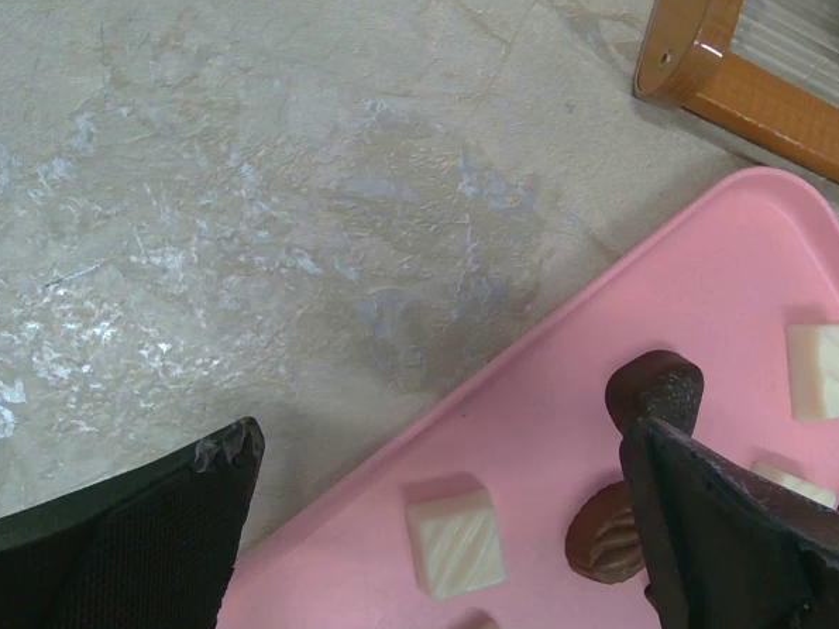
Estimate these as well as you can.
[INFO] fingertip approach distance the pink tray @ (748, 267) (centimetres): 8.2
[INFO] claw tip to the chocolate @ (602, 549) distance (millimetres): 74
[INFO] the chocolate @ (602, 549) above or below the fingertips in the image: below
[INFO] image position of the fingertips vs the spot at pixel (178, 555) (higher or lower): higher
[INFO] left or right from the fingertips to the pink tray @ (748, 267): right
